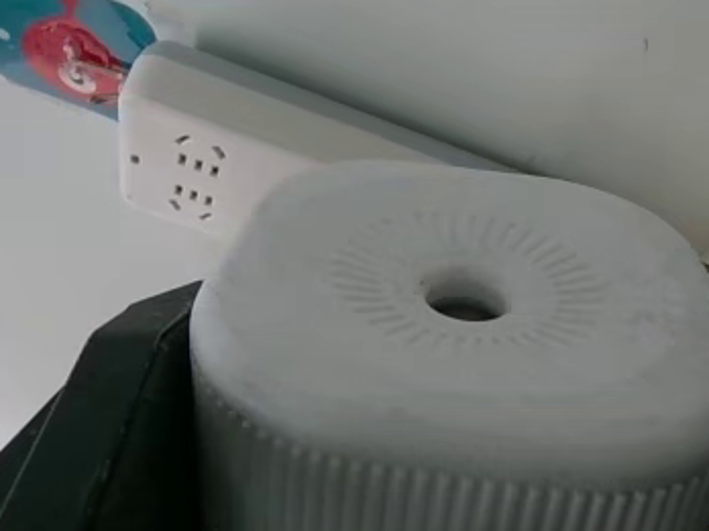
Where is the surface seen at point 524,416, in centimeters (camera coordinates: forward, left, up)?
(6.8, -1.5, -1.3)

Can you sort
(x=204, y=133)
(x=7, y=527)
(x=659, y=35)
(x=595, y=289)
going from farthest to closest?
(x=204, y=133) > (x=659, y=35) > (x=595, y=289) > (x=7, y=527)

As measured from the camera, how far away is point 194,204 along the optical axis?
0.314 metres

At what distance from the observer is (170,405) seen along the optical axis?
0.075 meters

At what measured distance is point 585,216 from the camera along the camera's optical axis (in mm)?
97

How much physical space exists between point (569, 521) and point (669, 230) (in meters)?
0.043

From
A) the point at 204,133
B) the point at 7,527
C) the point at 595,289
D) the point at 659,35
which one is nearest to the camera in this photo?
the point at 7,527

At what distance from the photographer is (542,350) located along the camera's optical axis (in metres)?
0.075

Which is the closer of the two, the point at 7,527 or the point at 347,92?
the point at 7,527

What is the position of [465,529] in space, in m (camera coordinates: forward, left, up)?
(0.068, -0.009, -0.022)

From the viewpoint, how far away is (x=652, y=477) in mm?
66

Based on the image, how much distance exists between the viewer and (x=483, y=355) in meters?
0.075

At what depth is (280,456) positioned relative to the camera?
0.227 feet

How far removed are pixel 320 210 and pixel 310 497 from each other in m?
0.038

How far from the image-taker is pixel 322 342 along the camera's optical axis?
2.94 inches

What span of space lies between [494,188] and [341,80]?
0.622ft

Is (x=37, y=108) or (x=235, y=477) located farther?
(x=37, y=108)

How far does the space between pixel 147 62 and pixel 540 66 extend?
0.440 feet

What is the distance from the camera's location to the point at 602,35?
229 millimetres

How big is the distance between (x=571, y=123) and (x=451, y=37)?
5.0cm

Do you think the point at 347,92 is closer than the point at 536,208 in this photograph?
No

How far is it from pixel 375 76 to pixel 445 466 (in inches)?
8.89

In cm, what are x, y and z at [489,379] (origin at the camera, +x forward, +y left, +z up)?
(7.2, -1.2, -1.0)
